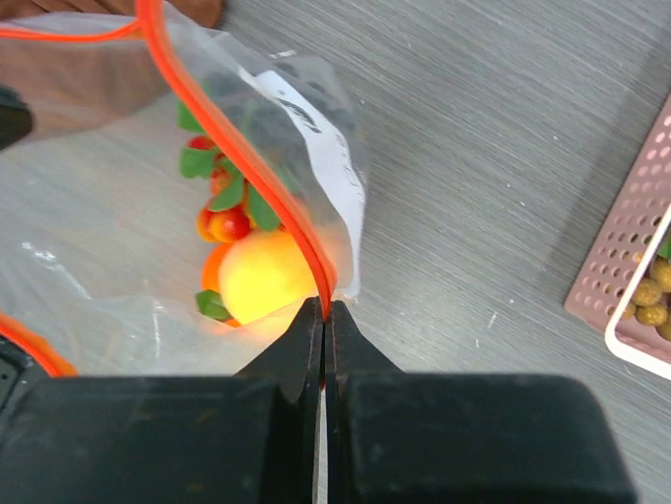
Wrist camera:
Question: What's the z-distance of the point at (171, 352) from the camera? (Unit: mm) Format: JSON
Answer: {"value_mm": 408}

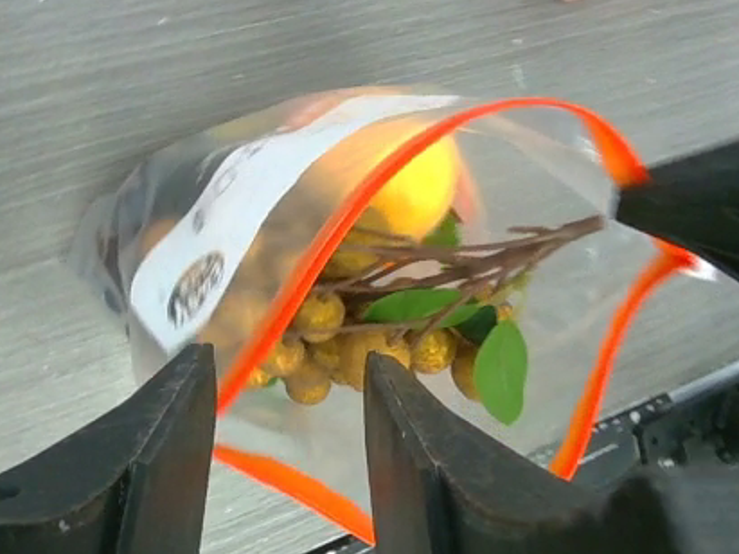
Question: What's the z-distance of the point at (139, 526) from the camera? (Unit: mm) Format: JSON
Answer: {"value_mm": 76}

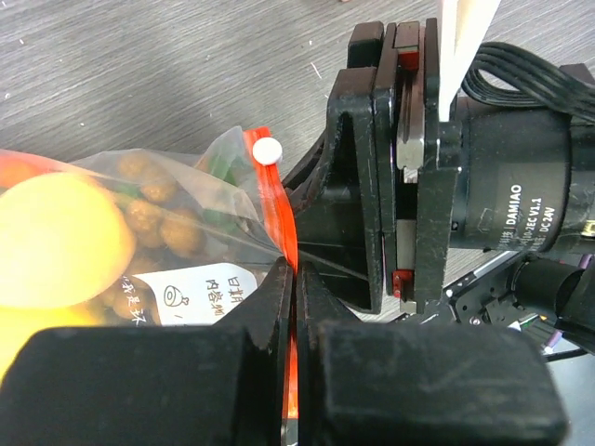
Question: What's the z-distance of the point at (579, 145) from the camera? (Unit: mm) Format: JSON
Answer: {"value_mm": 107}

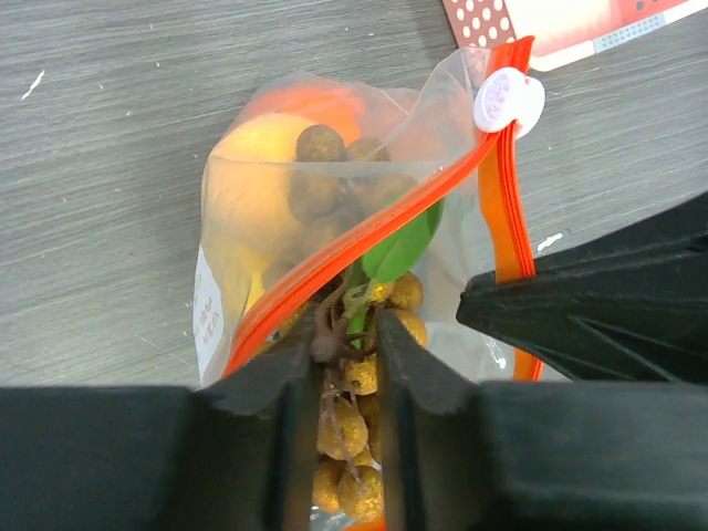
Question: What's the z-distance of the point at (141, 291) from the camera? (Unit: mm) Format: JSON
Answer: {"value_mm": 326}

